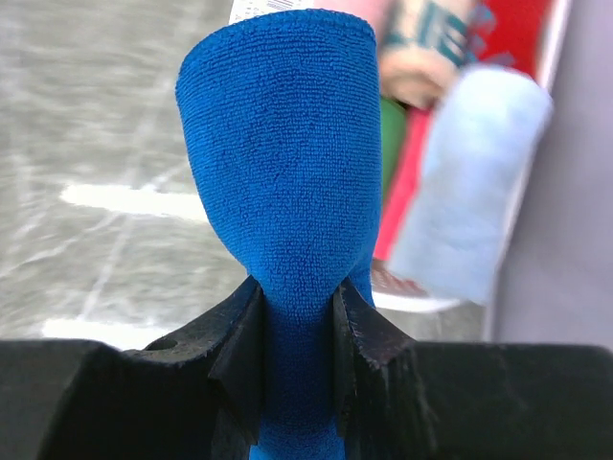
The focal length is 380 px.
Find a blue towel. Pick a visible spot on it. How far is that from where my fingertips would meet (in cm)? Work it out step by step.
Where the fingertips would meet: at (300, 275), depth ~ 14.9 cm
Blue towel: at (490, 122), depth ~ 27.2 cm
Ahead = object depth - fingertip depth = 27.2 - 14.9 = 12.3 cm
Right of the fingertips ~ 13.4 cm
Down from the fingertips ~ -9.6 cm
Straight-line distance = sqrt(ahead**2 + right**2 + down**2) = sqrt(12.3**2 + 13.4**2 + (-9.6)**2) = 20.6 cm
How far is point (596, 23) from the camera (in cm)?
30.1
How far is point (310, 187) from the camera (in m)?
0.111
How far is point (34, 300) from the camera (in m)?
0.408
